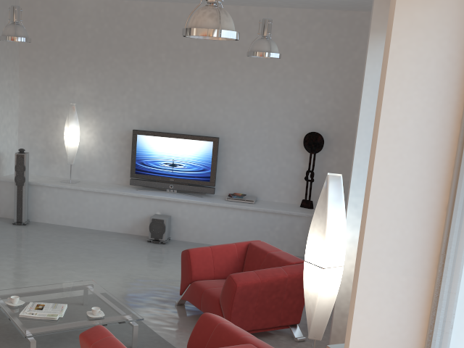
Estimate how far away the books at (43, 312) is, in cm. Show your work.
Endpoints: (23, 309), (65, 311)
True span ≈ 38.2 cm
Span in pixels = √((65 - 23)² + (311 - 309)²) = 42 px
Focal length ≈ 640 px
Distance from the camera = focal length × true span / span in pixels = 640 × 38.2 / 42 = 582.1 cm
